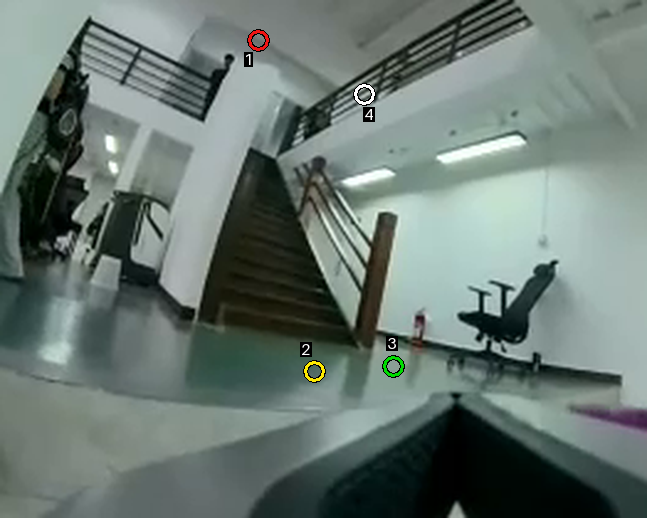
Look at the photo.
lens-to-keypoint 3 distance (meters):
2.43
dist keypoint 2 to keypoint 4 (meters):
4.48
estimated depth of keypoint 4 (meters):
5.14
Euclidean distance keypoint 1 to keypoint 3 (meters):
6.63
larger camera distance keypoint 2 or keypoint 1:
keypoint 1
